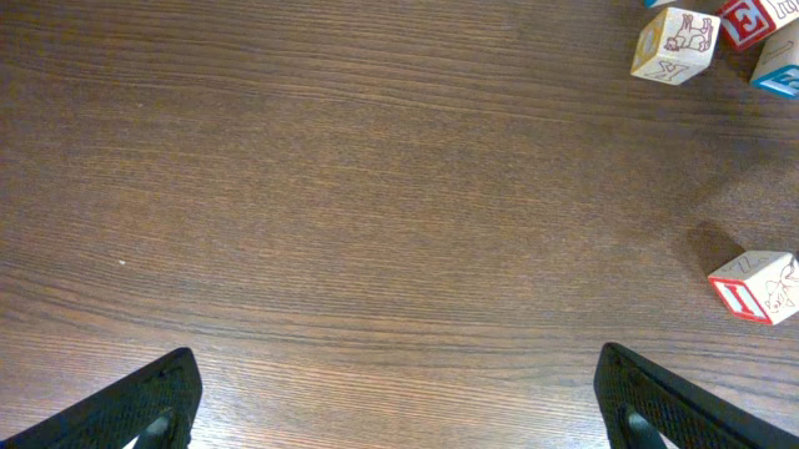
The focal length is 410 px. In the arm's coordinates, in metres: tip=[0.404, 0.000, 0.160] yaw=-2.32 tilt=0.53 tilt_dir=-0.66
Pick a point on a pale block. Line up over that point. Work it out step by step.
Pale block: at (755, 281)
Spot straight below the gripper: (413, 295)
Error right in the picture ≈ 0.196 m
Error up in the picture ≈ 0.013 m
Picture right, in the arm's axes = (cos(yaw), sin(yaw)) = (cos(-2.32), sin(-2.32)) = (-0.681, -0.732)
Picture up, in the arm's axes = (-sin(yaw), cos(yaw)) = (0.732, -0.681)
Move = error right × picture right + error up × picture up = 0.196 × (-0.681, -0.732) + 0.013 × (0.732, -0.681) = (-0.124, -0.152) m
New position = tip + move = (0.404, 0.000) + (-0.124, -0.152) = (0.280, -0.152) m
Distance to move = √((-0.124)² + (-0.152)²) = 0.196 m
Lined up already (within 0.02 m)? 0.196 ≥ 0.02, so no
